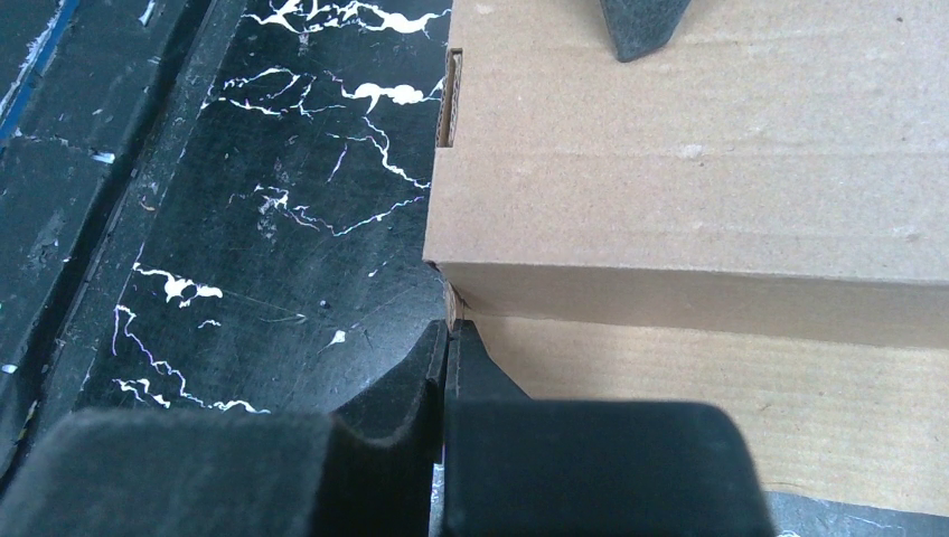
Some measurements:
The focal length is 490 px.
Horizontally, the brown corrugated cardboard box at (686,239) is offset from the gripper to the right.
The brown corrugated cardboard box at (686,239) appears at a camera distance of 10.9 centimeters.
